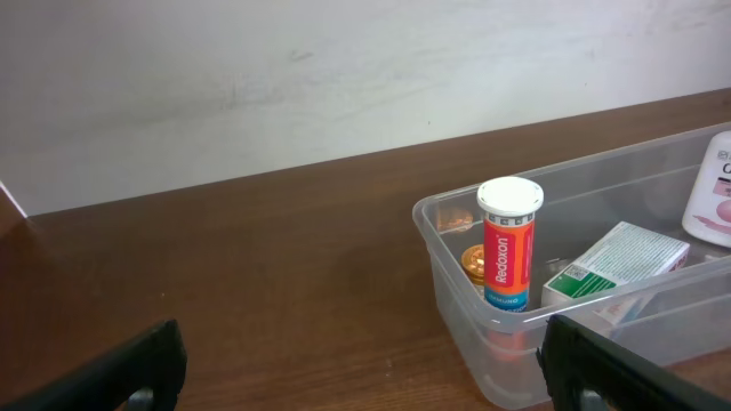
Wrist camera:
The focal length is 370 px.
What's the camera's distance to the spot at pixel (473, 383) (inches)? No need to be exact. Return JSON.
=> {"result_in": 10}
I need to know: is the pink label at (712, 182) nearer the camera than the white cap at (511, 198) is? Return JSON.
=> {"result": false}
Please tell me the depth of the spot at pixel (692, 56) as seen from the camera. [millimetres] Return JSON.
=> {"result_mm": 597}
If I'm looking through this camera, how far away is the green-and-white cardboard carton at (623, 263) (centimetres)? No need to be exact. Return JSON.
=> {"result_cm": 29}
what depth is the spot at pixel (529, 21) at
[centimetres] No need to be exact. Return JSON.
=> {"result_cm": 55}
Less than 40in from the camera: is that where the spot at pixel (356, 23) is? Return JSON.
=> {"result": true}
